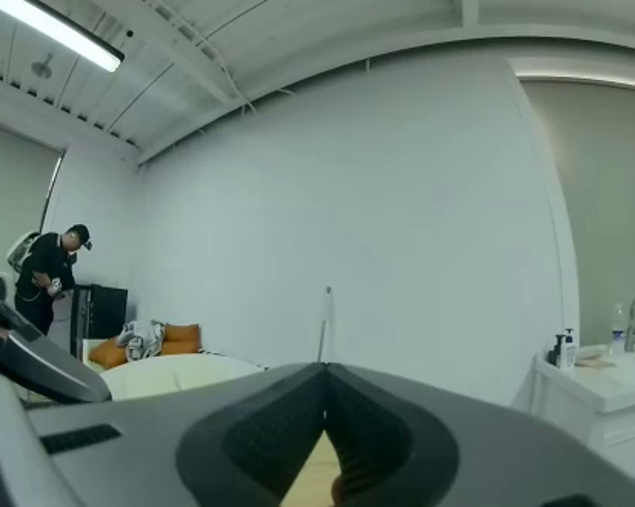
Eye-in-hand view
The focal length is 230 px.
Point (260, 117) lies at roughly 171.4 cm from the camera.
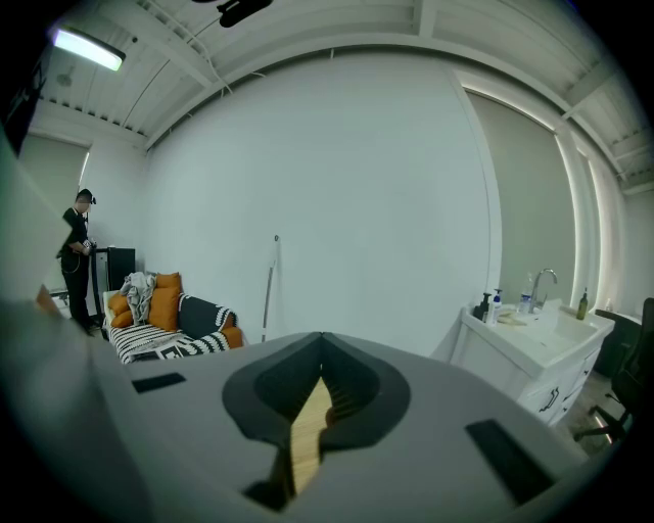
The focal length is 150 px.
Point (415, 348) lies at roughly 66.4 cm from the camera.
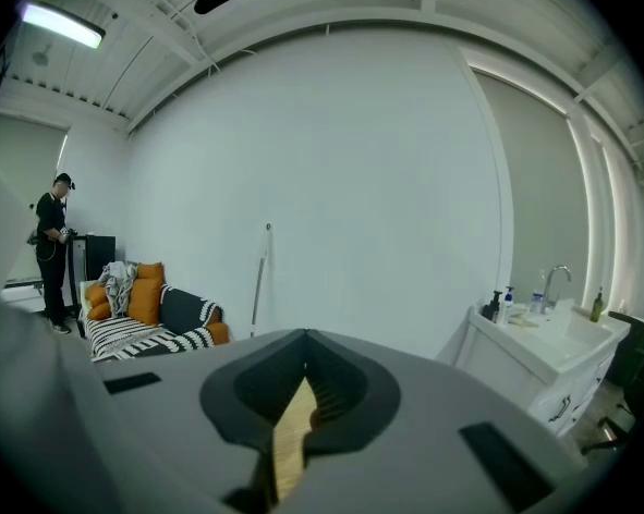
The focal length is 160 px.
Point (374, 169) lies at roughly 65.3 cm from the camera.
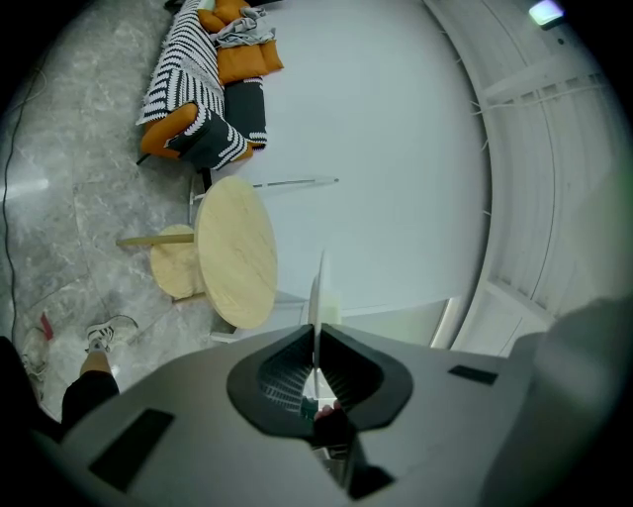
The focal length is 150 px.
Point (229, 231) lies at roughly 40.7 cm from the camera.
